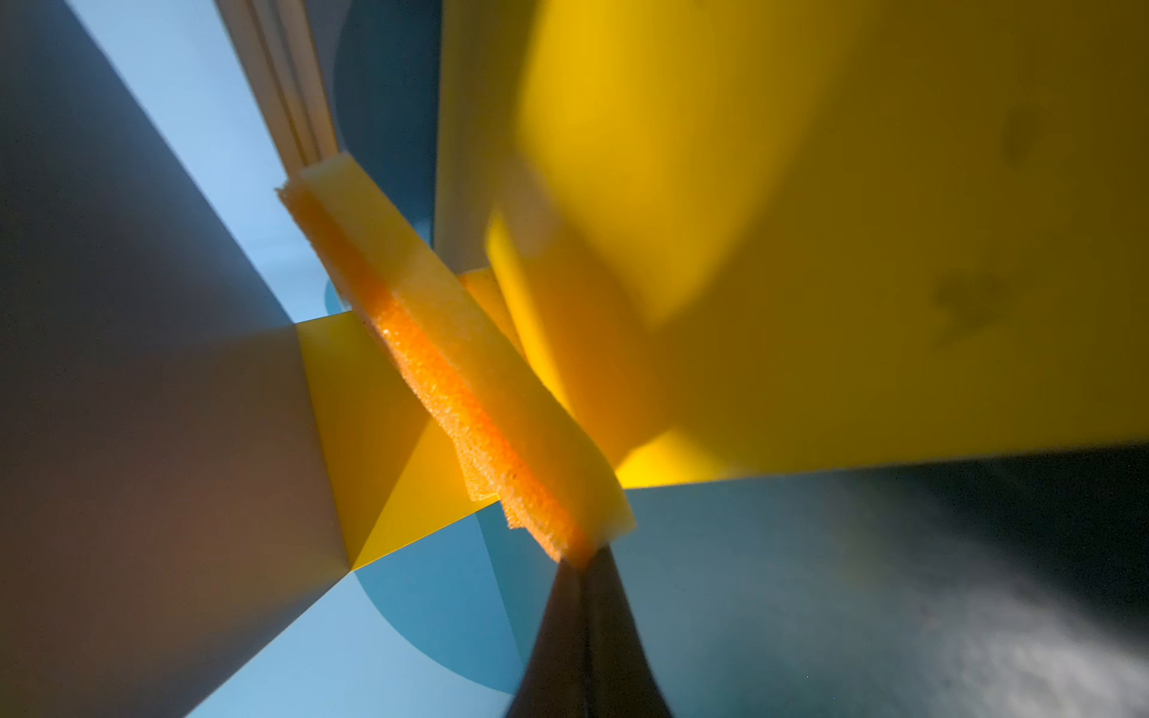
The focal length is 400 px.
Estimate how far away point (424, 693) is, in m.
0.62
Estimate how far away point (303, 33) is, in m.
0.17
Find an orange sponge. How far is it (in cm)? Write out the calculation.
Location: (468, 365)
Edge pixels: (293, 178), (598, 547)
Span in pixels = √((598 − 293)² + (547 − 178)²) = 479 px
Physical span ≈ 12.0 cm
Depth = focal length × physical span ÷ span in pixels = 400 × 12.0 ÷ 479 = 10.0 cm
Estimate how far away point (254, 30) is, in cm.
15.7
